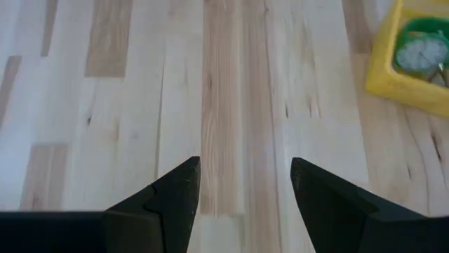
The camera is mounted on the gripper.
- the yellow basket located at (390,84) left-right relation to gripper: right
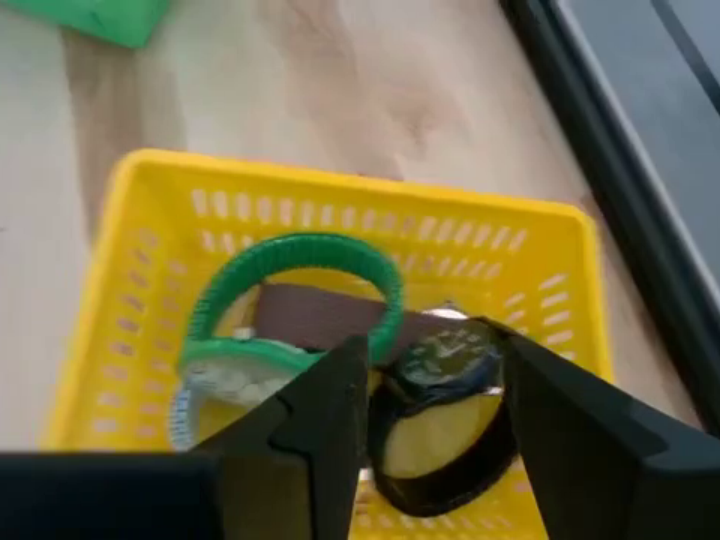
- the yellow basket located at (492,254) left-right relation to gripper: right
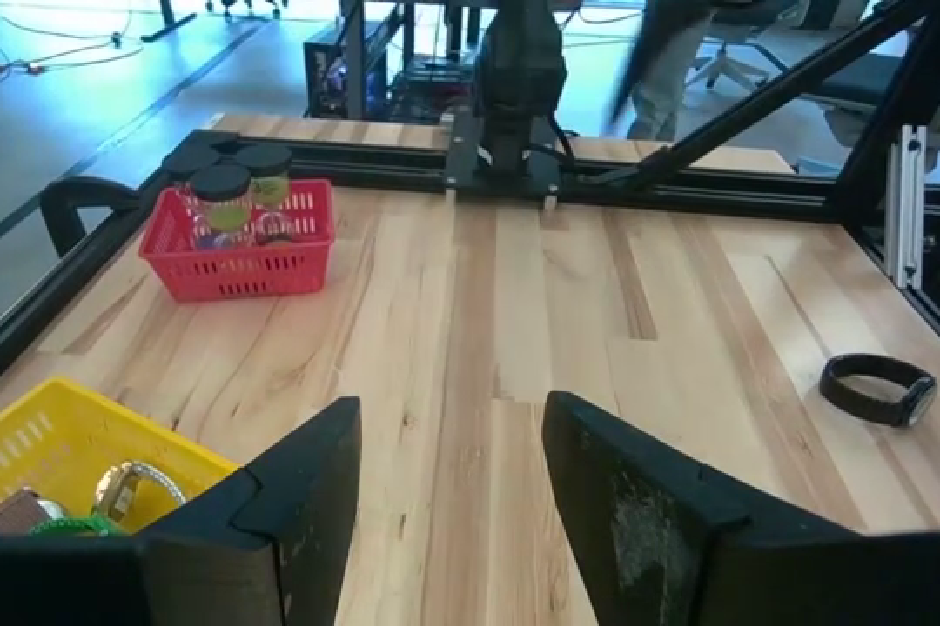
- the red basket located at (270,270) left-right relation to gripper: left
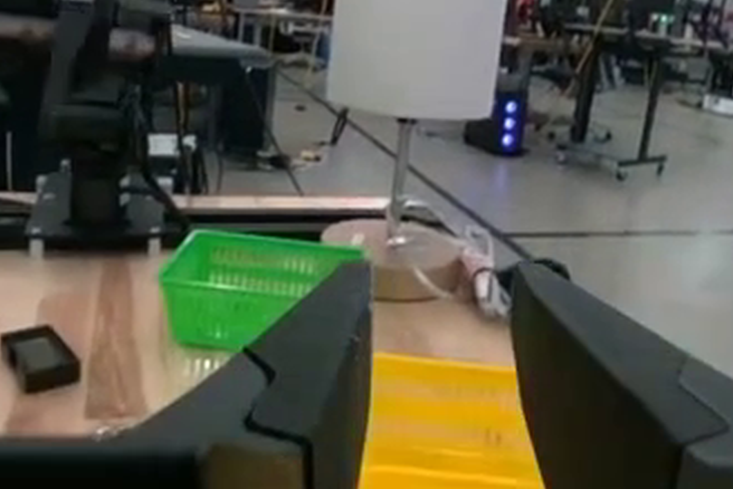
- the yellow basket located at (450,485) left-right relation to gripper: right
